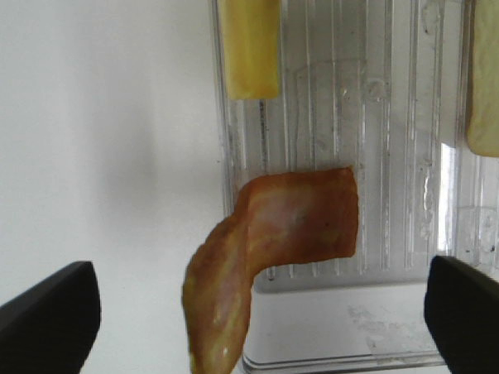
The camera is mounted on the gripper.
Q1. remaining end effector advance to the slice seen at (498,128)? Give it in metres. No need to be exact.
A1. 0.05m.

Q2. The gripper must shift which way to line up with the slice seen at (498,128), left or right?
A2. Right.

